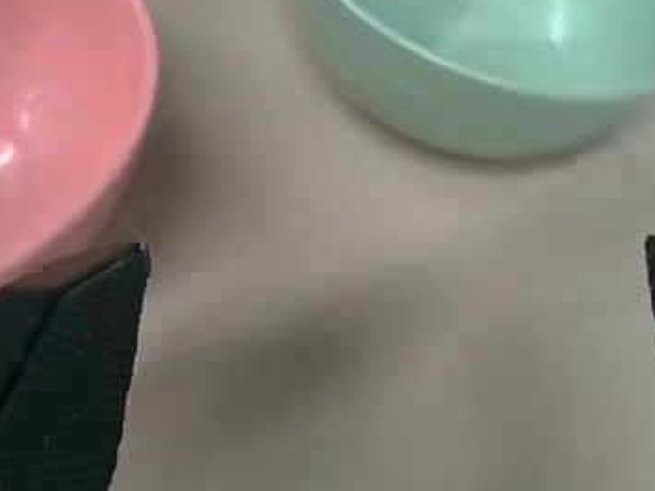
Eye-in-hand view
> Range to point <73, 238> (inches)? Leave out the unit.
5.7
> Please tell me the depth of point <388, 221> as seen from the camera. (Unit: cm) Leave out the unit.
21.7
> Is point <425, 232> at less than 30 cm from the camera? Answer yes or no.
Yes
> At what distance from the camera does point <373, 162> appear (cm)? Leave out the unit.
22.8
